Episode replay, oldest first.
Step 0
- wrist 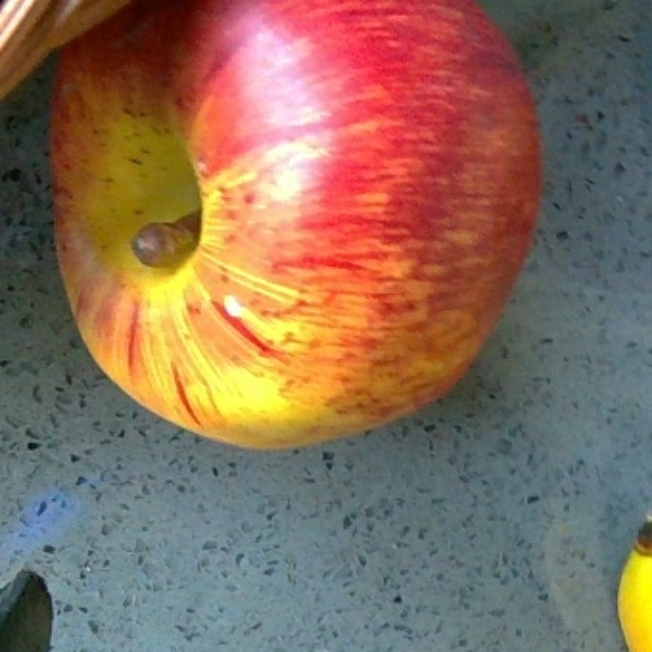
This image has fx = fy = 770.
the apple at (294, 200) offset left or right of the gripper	Left: 0.8 centimetres
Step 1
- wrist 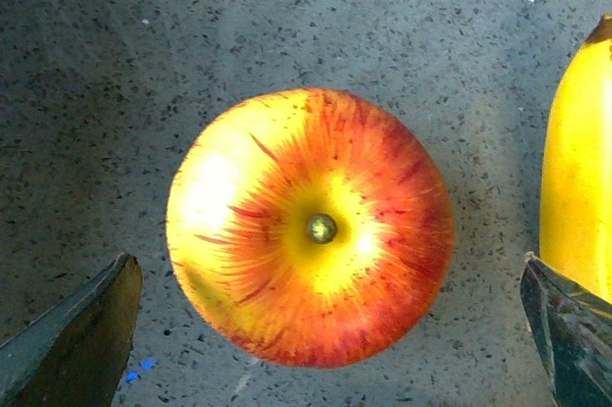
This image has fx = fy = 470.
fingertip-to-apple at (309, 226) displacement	Left: 0.3 centimetres; up: 0.6 centimetres; forward: 0.8 centimetres
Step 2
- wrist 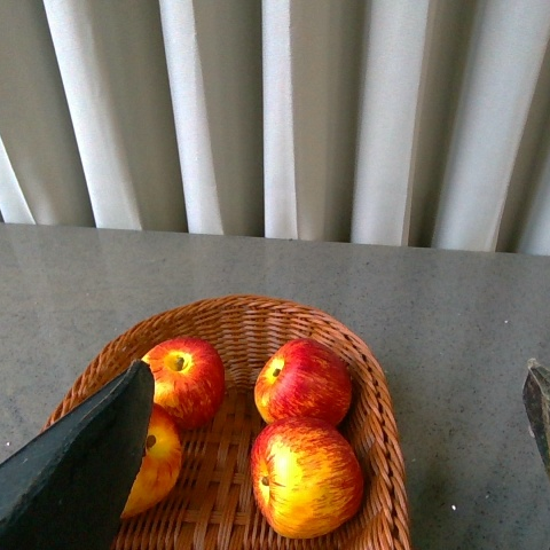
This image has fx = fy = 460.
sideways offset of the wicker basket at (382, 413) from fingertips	Right: 5.4 centimetres
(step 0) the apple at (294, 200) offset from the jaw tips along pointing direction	0.8 centimetres
